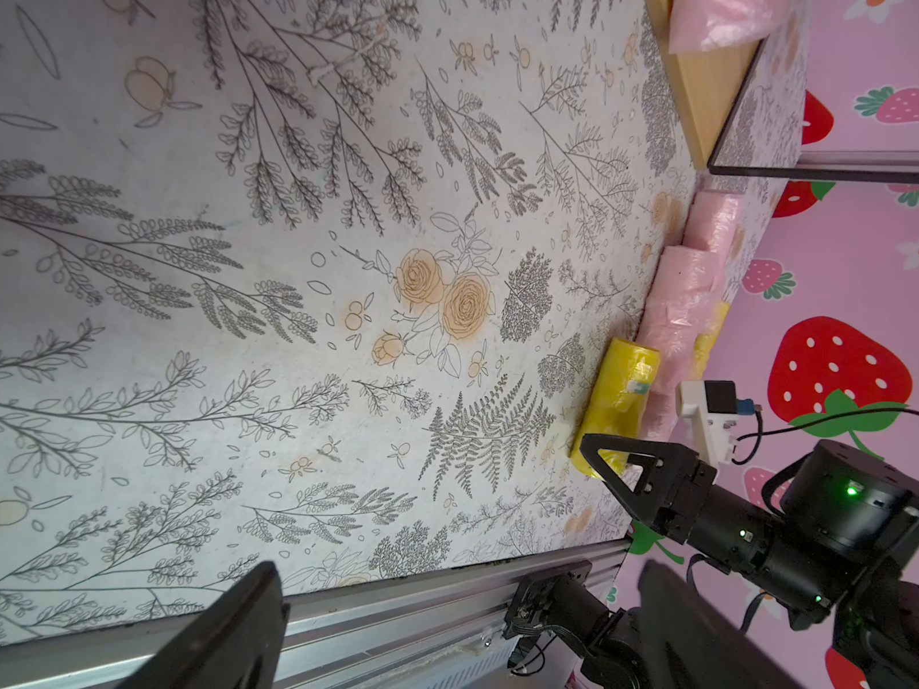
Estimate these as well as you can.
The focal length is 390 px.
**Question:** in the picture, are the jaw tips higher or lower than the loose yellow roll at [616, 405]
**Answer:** Lower.

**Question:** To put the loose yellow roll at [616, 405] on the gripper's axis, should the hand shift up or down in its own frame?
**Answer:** Down.

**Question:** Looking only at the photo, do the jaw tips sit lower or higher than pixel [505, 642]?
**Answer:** Higher.

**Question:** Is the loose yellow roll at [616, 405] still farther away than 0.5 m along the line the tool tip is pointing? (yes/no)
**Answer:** No.

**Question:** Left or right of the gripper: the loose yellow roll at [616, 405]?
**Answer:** right

